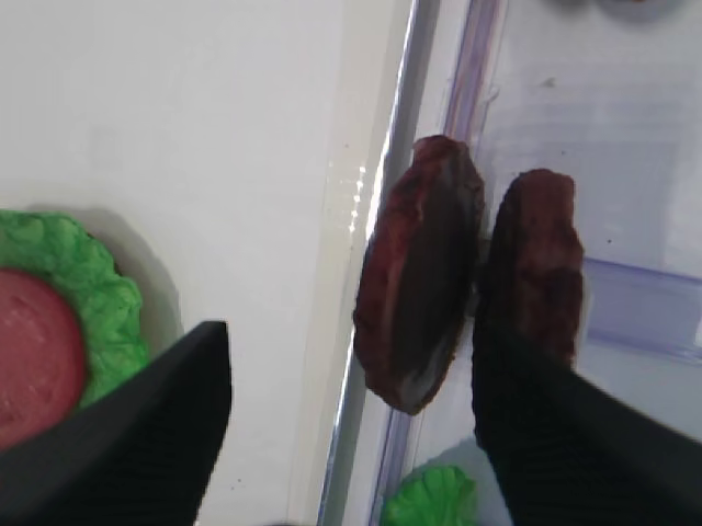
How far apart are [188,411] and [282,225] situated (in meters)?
0.145

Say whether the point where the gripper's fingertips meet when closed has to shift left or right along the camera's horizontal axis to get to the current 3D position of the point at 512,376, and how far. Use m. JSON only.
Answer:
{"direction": "right", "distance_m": 0.029}

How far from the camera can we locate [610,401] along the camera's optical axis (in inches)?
3.32

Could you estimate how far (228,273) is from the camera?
0.787 ft

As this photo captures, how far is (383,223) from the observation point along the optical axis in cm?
14.5

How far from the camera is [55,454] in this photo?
0.067m

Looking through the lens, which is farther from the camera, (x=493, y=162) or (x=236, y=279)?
(x=236, y=279)

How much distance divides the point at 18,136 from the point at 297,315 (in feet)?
0.493

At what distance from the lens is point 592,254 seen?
0.716ft

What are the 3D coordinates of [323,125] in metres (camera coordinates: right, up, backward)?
(-0.013, 0.051, -0.226)

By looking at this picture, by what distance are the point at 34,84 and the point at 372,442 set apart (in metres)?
0.219

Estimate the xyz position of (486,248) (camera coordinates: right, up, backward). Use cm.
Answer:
(5.4, -0.1, -22.1)

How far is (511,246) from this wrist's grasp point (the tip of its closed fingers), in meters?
0.059

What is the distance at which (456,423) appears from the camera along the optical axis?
0.236 metres

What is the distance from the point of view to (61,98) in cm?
23.9

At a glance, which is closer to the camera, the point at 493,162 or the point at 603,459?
the point at 603,459

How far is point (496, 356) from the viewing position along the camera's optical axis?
106 mm

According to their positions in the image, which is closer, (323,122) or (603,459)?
(603,459)

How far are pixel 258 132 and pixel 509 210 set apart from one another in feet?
0.376

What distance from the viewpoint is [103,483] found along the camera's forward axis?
0.206ft

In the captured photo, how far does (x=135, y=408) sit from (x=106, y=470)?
17 mm

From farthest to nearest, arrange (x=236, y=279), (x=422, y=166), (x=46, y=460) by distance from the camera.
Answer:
1. (x=236, y=279)
2. (x=422, y=166)
3. (x=46, y=460)

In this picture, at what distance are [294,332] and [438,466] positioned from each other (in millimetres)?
87

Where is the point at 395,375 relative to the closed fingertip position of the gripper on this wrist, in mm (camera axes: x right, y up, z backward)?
(12, -11, -26)

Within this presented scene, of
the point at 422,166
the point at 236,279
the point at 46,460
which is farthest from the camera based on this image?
the point at 236,279

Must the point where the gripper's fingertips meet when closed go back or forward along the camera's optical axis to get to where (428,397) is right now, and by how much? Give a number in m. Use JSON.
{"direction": "forward", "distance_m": 0.063}

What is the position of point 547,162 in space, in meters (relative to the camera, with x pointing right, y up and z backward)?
(0.078, 0.034, -0.216)
